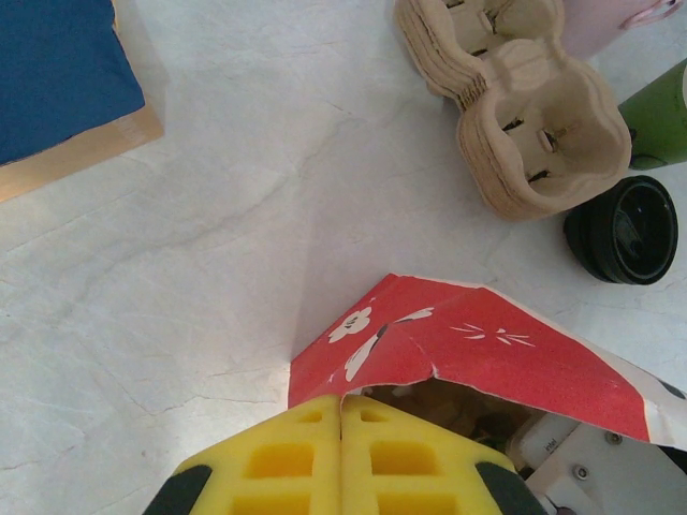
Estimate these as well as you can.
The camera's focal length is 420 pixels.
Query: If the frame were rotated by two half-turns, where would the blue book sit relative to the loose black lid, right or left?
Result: left
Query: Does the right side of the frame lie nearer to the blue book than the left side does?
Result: no
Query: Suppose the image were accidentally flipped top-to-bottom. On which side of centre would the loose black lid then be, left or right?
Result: right
